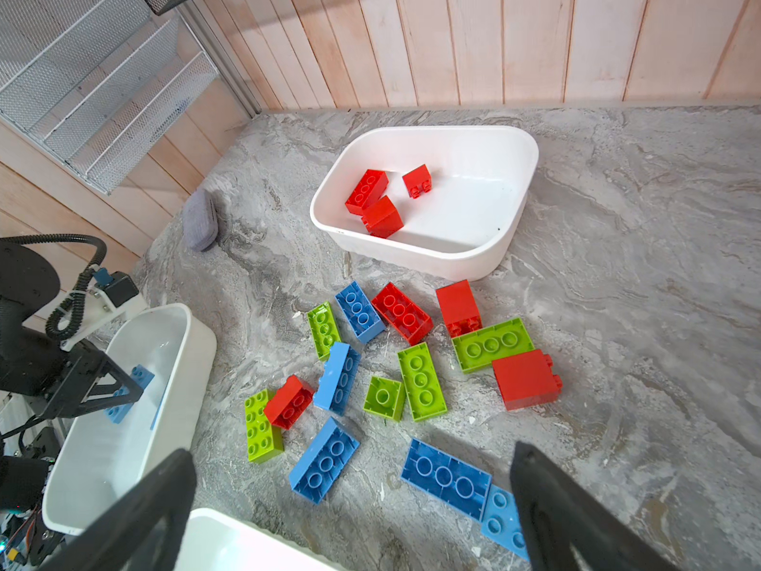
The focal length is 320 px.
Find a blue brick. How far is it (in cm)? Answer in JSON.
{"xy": [317, 470], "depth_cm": 29.4}
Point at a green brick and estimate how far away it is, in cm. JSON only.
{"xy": [419, 376], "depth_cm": 31.0}
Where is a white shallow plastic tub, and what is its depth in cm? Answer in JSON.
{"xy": [451, 242], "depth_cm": 37.4}
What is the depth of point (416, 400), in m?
0.300
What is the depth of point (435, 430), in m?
0.288
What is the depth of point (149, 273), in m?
0.654
